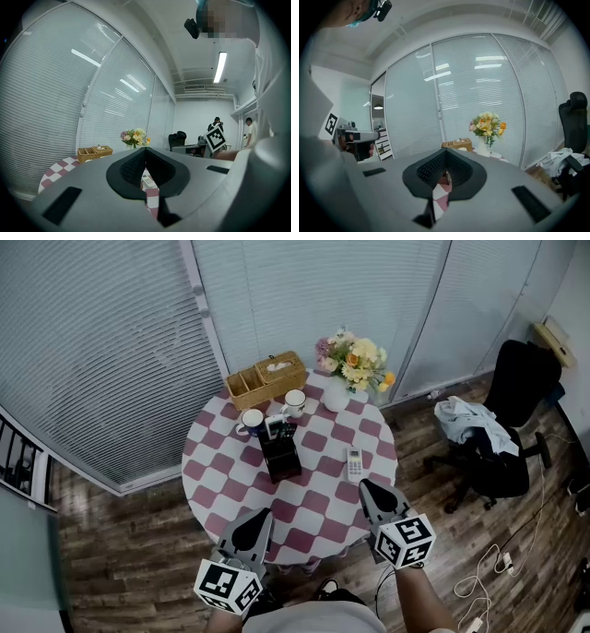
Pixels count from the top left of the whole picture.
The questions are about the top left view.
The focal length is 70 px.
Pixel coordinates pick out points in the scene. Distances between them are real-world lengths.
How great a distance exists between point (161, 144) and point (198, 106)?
103.07 inches

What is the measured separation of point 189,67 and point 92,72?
2962 mm

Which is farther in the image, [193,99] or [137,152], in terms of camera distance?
[193,99]

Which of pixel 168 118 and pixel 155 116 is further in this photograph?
pixel 168 118

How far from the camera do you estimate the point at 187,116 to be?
9.770ft

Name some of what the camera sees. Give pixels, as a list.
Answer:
- remote (148, 182)

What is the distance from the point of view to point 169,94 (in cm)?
239.1

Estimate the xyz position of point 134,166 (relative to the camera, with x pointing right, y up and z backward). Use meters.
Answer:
(-0.014, -0.065, -0.075)

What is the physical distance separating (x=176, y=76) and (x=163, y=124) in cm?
226.0

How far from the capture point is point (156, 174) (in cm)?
7.6

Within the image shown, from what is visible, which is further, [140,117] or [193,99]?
[193,99]

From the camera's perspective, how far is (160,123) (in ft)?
6.091

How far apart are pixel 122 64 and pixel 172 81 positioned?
108.03 inches

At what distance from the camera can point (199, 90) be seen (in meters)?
2.440

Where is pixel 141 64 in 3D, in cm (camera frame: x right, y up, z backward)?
(-7.4, 93.3, -108.9)

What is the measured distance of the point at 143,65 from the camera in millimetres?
1150

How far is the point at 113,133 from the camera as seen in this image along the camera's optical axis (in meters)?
0.755

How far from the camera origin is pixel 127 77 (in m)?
0.876
